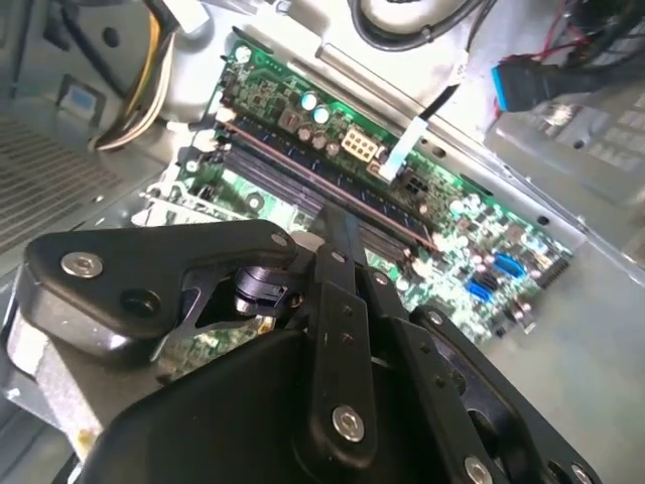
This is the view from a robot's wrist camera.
What's the camera depth reading for point (206, 368)? Roughly is fine.
0.07 m
How much is the distance from the thin dark strip located at (333, 186) to point (478, 380)? Roughly is fine.
0.14 m
Determine whether point (578, 117) or the thin dark strip located at (333, 186) is closer to the camera.
point (578, 117)
